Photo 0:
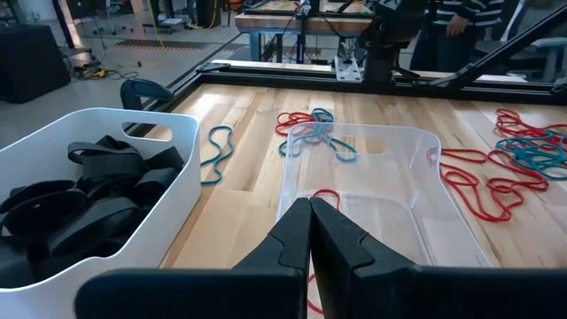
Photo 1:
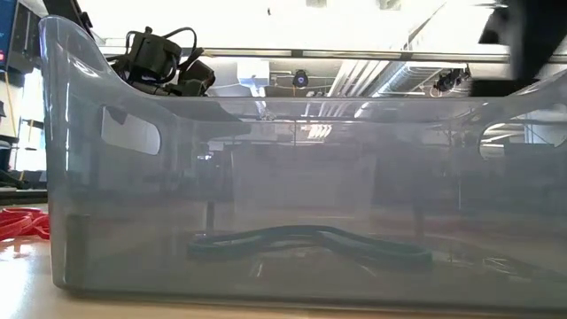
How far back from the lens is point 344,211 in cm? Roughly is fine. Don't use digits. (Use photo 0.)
twenty-nine centimetres

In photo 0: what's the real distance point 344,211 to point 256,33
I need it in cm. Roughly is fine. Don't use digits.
one hundred forty-five centimetres

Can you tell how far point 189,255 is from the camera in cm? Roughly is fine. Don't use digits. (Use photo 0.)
twenty-five centimetres

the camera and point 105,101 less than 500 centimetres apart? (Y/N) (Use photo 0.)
Y

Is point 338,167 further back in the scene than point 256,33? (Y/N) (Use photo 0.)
N

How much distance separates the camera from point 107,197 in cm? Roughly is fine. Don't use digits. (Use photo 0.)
twenty-three centimetres

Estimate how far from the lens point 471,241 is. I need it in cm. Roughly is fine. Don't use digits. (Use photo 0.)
twenty-six centimetres

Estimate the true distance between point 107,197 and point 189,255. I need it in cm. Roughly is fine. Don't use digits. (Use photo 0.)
eight centimetres

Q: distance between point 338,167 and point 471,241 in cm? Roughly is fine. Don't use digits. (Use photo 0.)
sixteen centimetres

